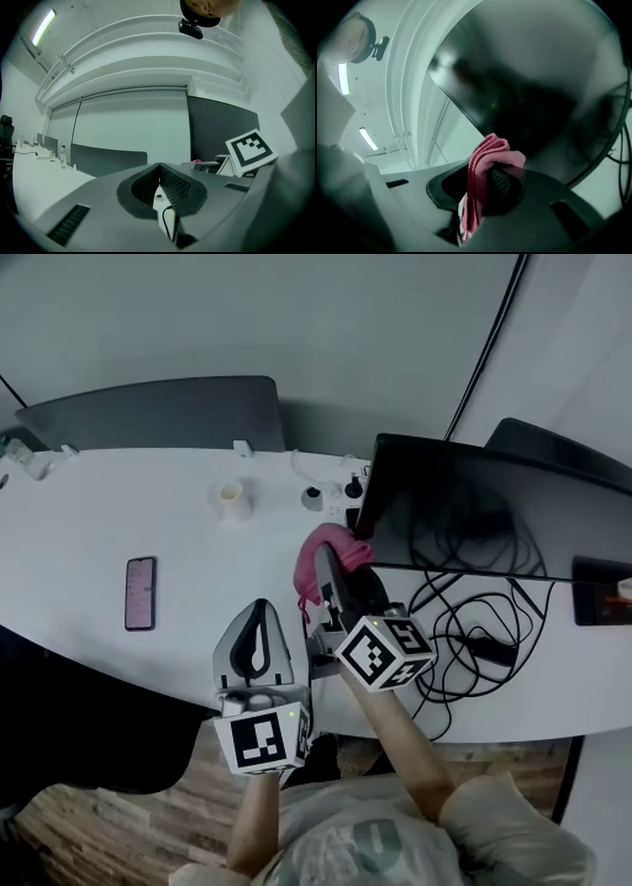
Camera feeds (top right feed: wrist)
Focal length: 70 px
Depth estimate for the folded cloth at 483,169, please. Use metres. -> 0.08m.
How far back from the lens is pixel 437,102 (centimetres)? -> 93cm.
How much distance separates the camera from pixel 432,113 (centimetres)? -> 102cm.
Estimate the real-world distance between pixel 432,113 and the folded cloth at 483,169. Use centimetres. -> 118cm.
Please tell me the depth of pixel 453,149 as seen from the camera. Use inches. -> 44in.
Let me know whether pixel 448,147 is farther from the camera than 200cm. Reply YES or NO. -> NO.
